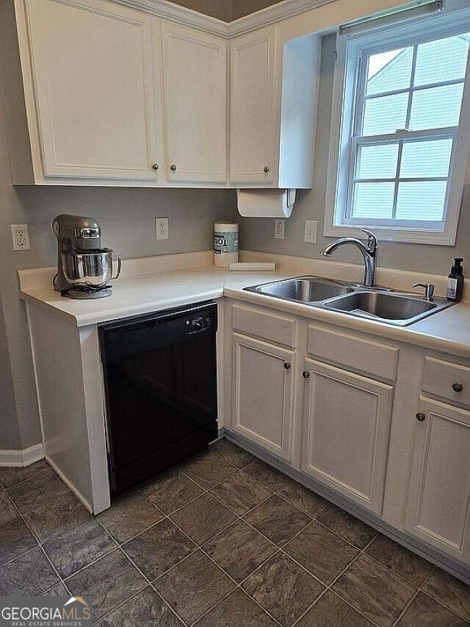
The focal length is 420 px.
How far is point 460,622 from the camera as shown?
1358mm

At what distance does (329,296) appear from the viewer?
2197mm

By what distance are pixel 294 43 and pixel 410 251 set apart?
114 centimetres

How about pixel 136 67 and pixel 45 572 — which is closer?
pixel 45 572

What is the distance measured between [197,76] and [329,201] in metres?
0.93

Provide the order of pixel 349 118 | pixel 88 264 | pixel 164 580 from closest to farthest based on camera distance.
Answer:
pixel 164 580 → pixel 88 264 → pixel 349 118

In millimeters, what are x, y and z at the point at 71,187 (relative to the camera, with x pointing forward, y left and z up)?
(2043, 794, 610)

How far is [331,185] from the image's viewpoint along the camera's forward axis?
7.45ft

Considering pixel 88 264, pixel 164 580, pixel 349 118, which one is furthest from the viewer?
pixel 349 118

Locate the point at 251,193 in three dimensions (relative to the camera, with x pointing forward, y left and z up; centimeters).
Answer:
(244, -10, 69)

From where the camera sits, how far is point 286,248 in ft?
8.34

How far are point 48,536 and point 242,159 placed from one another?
200 centimetres

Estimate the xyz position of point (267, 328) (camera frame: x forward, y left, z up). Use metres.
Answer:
(1.94, -0.15, -0.07)

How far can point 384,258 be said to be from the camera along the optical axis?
2.11 metres

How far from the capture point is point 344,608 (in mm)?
1408

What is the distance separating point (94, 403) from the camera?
1.70 meters

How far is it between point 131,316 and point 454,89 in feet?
5.58

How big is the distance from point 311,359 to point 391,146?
1160mm

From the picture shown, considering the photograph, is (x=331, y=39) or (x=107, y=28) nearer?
(x=107, y=28)

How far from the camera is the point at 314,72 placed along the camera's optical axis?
7.14 ft

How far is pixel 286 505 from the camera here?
74.0 inches

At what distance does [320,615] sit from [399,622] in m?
0.25

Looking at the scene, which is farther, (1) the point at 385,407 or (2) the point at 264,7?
(2) the point at 264,7
